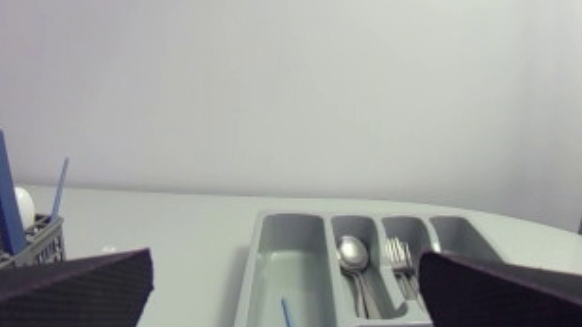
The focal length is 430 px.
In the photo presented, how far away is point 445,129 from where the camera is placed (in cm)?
80.2

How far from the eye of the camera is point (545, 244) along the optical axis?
22.69 inches

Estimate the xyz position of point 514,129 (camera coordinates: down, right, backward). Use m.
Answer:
(-0.068, 0.464, -0.804)

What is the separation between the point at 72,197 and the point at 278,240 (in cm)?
43.8

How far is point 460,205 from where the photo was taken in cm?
83.9

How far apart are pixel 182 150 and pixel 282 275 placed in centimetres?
39.2

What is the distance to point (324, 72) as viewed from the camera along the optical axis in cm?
77.3

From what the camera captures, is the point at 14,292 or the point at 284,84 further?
the point at 284,84

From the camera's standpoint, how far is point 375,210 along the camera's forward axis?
0.738 meters

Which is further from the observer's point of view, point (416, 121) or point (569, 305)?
point (416, 121)

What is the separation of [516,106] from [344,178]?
0.390m

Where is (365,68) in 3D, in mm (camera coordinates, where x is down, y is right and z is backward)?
(-174, 138, -773)

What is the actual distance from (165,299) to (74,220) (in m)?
0.295

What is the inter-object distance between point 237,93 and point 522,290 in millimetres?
747

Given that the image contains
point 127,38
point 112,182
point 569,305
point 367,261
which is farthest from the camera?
point 112,182

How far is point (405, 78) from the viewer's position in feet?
2.555

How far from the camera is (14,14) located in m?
0.724

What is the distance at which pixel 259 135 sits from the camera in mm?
799

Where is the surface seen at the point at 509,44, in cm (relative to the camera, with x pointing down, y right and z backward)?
(-23.8, 44.2, -76.5)

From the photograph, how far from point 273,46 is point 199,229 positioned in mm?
353

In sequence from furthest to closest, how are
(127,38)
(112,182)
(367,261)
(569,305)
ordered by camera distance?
1. (112,182)
2. (127,38)
3. (367,261)
4. (569,305)

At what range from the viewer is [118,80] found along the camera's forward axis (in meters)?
0.766
